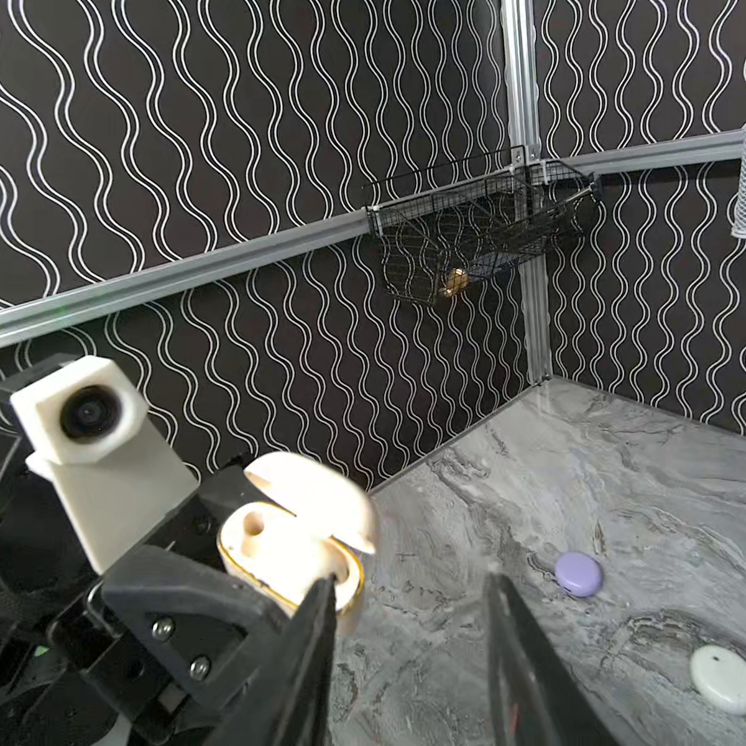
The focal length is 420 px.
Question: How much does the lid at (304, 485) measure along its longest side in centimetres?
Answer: Probably 4.9 cm.

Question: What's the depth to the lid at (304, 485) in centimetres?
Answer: Roughly 13.9 cm from the viewpoint.

